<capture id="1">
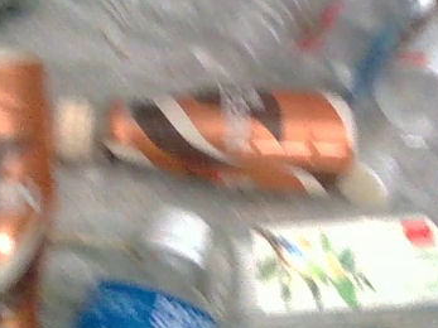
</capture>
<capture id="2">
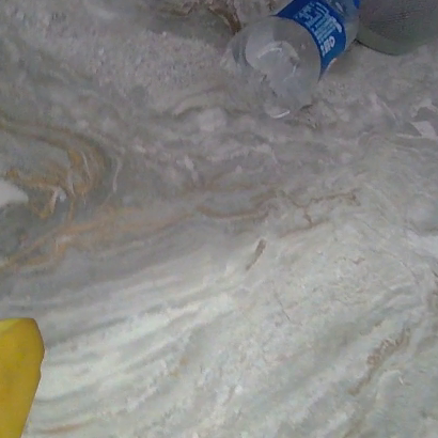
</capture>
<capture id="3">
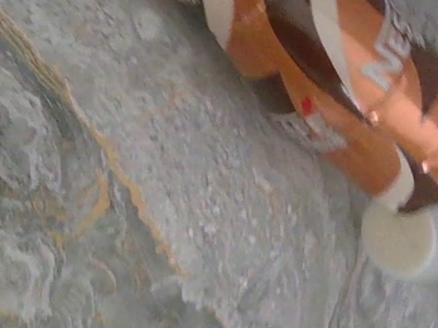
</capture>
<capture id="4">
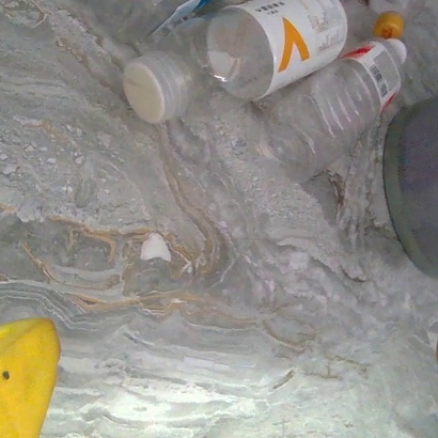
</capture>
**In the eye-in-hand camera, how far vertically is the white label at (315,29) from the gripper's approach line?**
Up: 41 millimeters.

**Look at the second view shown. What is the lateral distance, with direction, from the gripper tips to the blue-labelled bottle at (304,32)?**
Right: 36 millimeters.

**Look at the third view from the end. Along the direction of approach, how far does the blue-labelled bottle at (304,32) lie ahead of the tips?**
205 millimeters.

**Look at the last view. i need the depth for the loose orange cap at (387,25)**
438 millimeters.

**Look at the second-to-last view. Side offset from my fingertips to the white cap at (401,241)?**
Right: 76 millimeters.

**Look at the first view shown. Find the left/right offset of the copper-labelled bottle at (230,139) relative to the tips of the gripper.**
Right: 4 millimeters.

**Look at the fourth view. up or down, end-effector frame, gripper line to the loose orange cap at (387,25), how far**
Up: 31 millimeters.

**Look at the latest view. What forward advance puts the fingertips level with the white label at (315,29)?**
250 millimeters.

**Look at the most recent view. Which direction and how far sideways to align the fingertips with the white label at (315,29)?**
Right: 50 millimeters.

